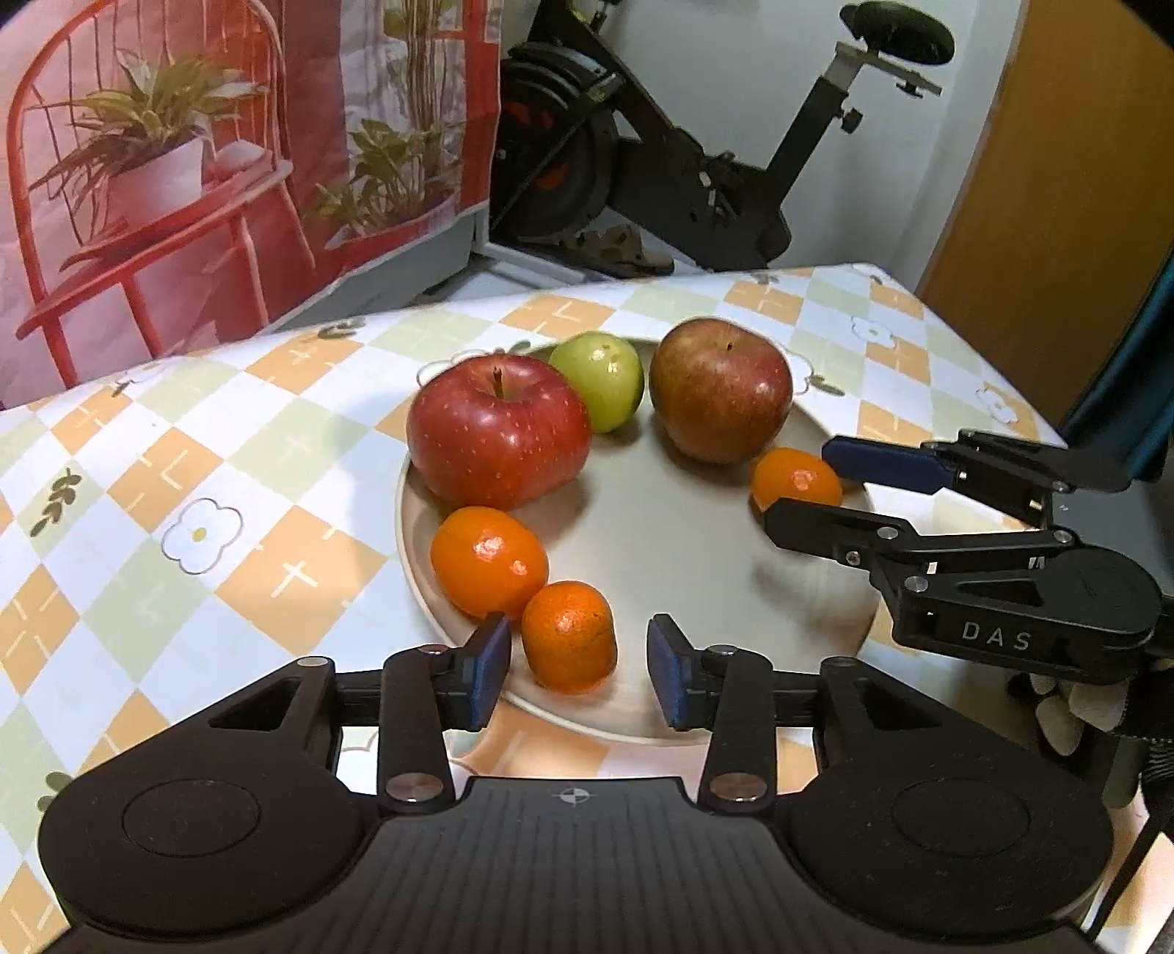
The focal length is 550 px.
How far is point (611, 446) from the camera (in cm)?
25.1
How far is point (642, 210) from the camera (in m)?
1.09
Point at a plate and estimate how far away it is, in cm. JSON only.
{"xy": [662, 531], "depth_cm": 22.5}
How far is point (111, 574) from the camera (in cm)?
18.4
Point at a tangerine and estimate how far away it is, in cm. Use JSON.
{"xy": [491, 564], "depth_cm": 17.5}
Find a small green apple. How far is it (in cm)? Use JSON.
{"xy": [601, 365], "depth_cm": 22.7}
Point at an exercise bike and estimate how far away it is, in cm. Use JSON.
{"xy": [564, 160], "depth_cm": 103.2}
